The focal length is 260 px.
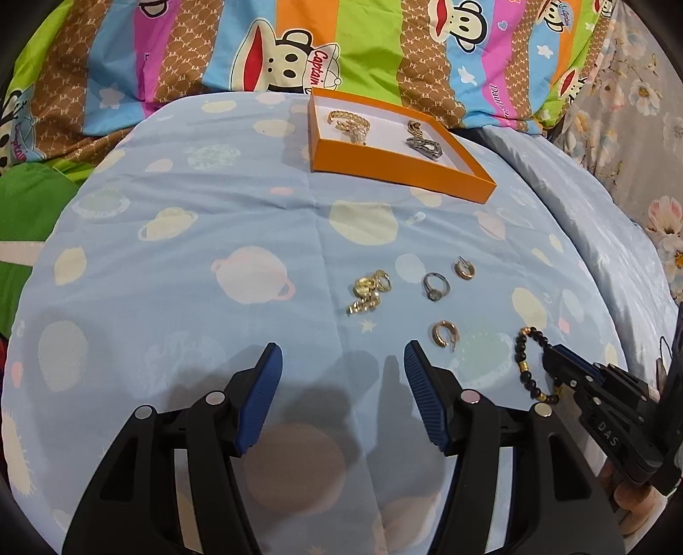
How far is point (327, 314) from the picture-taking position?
0.487 feet

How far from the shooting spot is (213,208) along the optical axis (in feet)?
0.571

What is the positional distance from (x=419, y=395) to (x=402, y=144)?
0.324 meters

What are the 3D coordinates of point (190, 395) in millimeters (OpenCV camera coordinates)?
(-73, 58, 103)

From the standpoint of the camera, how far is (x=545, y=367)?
15.7 cm

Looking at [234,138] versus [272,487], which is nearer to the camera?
[272,487]

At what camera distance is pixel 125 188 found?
0.164 m

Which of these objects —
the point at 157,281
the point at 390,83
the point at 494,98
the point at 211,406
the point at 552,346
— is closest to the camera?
the point at 211,406

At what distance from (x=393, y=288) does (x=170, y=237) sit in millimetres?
156

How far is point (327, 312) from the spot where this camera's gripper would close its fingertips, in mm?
25

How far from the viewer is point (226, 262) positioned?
5.94 inches

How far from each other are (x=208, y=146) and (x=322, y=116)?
0.550ft

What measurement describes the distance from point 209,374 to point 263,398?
1.74 inches

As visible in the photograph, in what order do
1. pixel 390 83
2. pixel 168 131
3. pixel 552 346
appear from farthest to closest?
pixel 390 83 → pixel 168 131 → pixel 552 346

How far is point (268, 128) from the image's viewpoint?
0.865 ft

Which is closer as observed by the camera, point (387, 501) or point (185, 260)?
point (387, 501)

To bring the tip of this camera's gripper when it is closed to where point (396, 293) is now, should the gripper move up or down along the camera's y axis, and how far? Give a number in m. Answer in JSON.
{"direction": "up", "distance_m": 0.024}

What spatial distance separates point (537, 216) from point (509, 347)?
0.283 m

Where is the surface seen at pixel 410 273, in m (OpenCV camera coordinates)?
(0.049, -0.003, 0.181)

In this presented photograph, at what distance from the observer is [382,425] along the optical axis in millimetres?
118

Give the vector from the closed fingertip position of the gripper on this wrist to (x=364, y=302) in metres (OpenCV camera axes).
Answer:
(0.015, -0.020, 0.027)

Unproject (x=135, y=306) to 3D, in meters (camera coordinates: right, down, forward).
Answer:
(-0.119, 0.017, 0.118)

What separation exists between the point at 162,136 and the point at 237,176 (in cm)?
14.3

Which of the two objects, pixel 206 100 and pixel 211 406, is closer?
pixel 211 406

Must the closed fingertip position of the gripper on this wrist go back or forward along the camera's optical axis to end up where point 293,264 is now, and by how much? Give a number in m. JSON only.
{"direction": "forward", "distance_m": 0.032}

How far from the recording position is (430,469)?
0.106 meters

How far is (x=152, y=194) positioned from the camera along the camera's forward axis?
16.7 centimetres
